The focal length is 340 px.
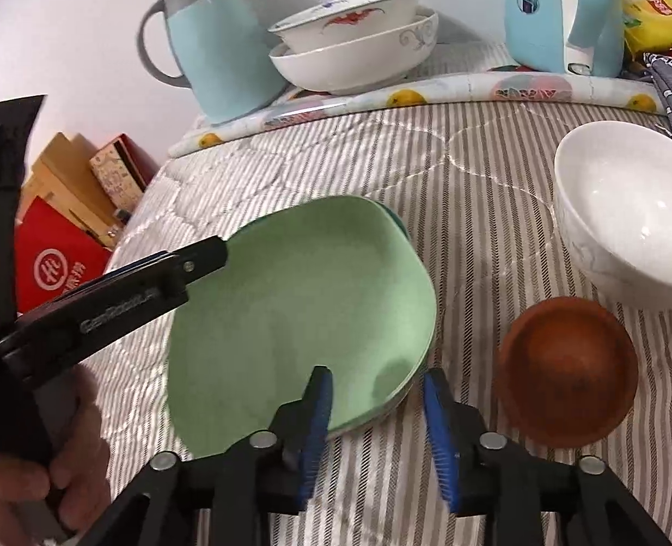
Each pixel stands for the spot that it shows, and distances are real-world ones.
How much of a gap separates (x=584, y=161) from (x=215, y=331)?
0.245 metres

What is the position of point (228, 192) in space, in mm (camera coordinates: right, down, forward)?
(-111, -82, 324)

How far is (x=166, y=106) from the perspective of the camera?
0.554 meters

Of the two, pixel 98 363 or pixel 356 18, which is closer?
pixel 356 18

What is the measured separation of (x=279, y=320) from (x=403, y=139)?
18.9 centimetres

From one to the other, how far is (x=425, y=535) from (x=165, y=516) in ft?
0.435

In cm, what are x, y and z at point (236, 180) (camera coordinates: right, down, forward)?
(-10.6, -9.7, 33.2)

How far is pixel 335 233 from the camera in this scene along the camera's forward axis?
204 millimetres

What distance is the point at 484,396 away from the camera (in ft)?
0.492

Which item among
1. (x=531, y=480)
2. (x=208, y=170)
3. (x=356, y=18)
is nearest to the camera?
(x=531, y=480)

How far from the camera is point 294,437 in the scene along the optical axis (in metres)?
0.080

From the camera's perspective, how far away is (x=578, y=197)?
0.154 meters

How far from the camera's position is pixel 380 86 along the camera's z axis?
0.306m

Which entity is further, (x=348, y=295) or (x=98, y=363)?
(x=98, y=363)

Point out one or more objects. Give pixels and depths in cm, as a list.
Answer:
- light green plate [306, 319]: 19.6 cm
- white bowl [644, 215]: 14.4 cm
- teal thermos jug [208, 41]: 31.7 cm

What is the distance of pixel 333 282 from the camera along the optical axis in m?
0.199

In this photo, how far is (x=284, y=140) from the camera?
340 mm

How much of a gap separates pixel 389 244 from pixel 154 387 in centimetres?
21.2
